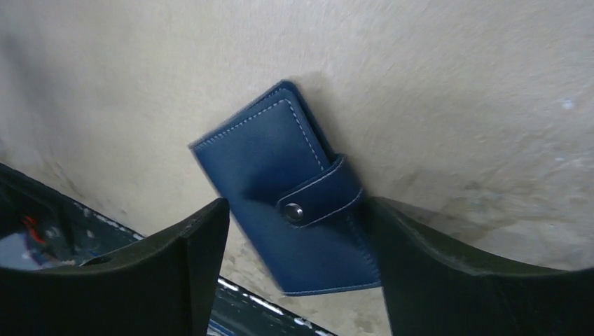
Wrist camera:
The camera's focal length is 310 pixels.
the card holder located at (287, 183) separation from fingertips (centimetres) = 1.2
